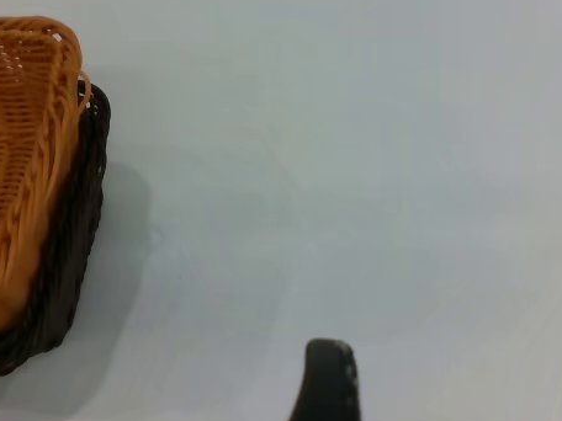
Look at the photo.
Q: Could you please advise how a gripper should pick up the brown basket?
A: Gently, by its rim.
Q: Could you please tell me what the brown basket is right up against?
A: The brown basket is right up against a black basket.
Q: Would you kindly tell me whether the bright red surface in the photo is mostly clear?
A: It's mostly clear, but pale grey-white, not red.
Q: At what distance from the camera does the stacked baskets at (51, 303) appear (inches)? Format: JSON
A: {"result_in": 16.4}
